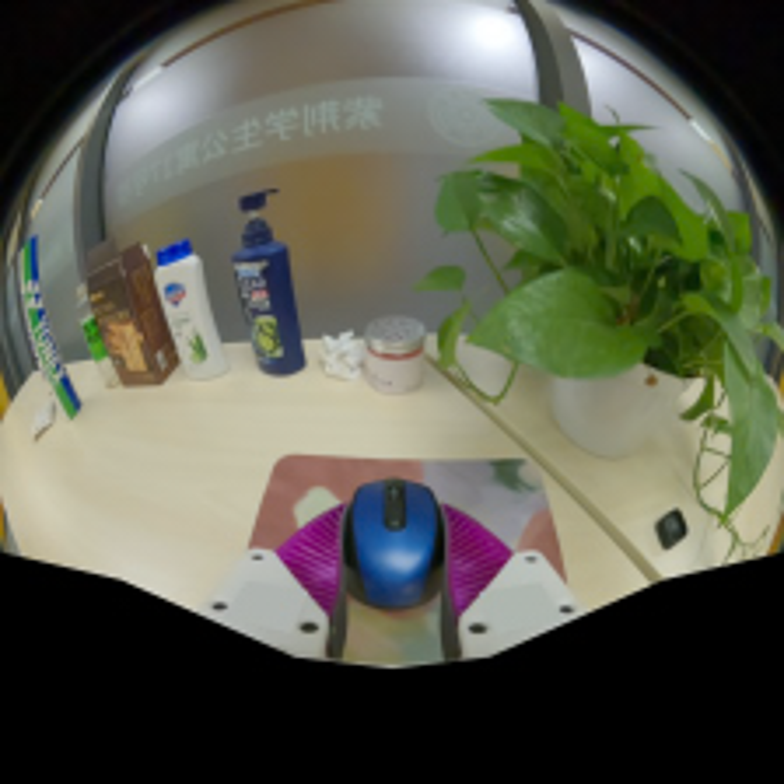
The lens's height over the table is 233 mm.
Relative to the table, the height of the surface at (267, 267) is 151 mm.
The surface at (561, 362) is 167 mm above the table.
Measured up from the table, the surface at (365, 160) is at 274 mm.
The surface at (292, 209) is 200 mm above the table.
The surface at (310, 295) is 42 mm above the table.
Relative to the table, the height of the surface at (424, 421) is 0 mm.
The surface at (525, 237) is 205 mm above the table.
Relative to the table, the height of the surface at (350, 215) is 180 mm.
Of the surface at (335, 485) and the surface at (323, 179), the surface at (335, 485) is lower.
